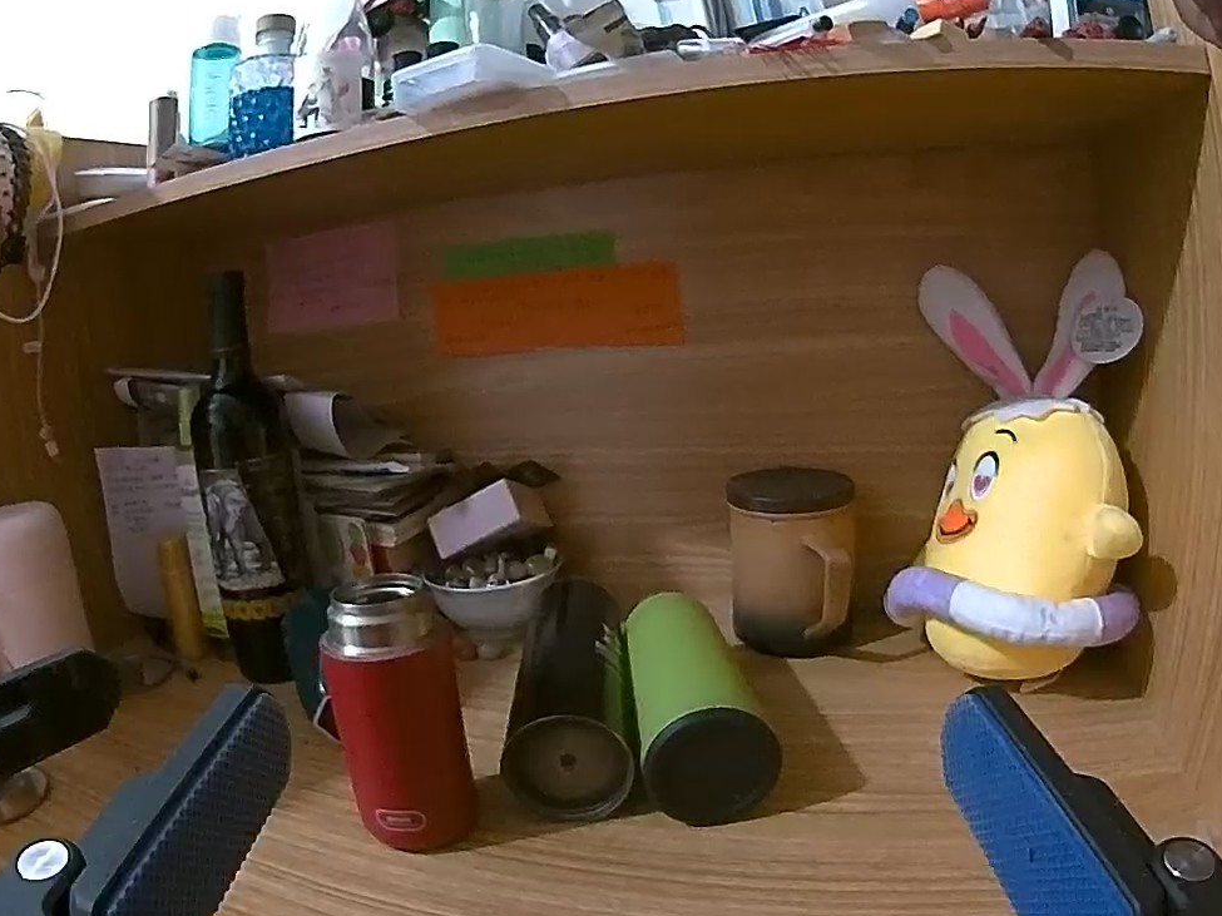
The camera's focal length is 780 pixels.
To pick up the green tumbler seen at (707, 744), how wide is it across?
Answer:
approximately 5.7 cm
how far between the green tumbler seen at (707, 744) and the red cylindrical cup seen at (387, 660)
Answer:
approximately 14.8 cm
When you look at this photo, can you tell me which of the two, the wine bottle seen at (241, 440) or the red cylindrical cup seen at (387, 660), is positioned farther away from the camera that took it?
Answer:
the wine bottle
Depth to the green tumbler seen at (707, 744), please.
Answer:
approximately 33.9 cm
